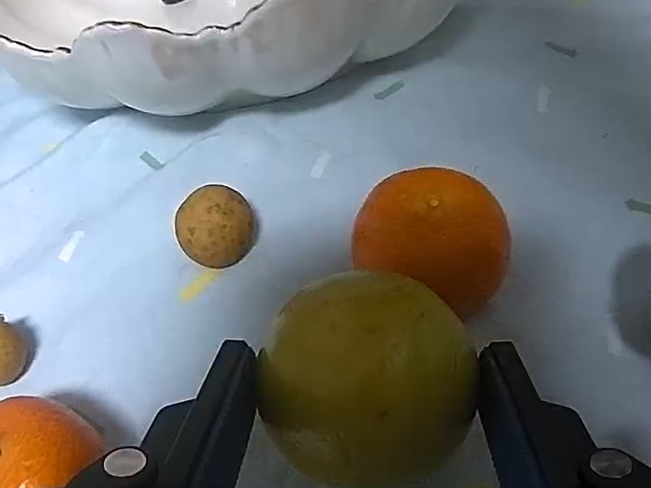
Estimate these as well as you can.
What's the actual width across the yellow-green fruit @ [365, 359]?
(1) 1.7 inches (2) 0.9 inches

(1) 1.7 inches

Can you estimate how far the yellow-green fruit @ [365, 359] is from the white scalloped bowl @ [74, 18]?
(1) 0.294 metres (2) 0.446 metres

(1) 0.294 metres

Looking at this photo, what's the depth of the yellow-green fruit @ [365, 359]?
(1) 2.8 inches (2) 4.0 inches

(2) 4.0 inches

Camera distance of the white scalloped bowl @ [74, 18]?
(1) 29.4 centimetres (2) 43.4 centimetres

(1) 29.4 centimetres

